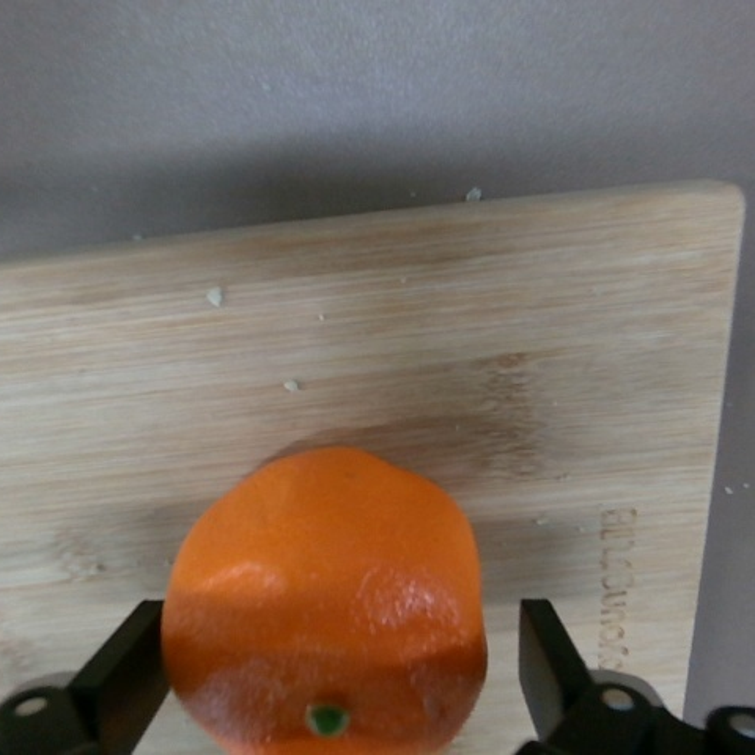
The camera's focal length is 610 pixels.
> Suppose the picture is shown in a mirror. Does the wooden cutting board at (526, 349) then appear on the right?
no
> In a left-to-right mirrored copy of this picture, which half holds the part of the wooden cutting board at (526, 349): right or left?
left
